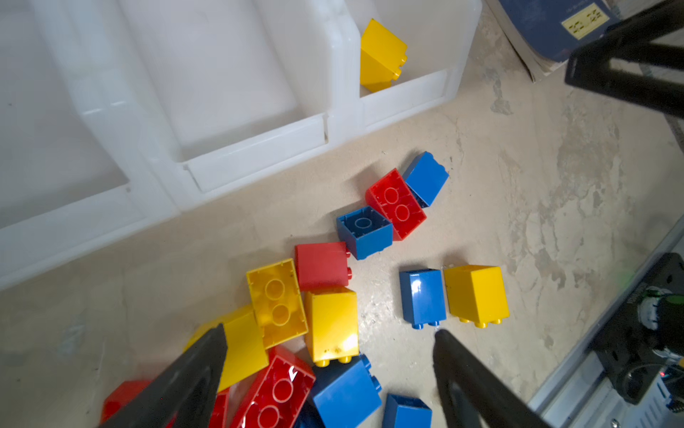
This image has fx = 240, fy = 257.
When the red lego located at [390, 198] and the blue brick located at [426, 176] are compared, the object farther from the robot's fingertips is the blue brick.
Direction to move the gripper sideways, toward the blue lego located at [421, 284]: right.
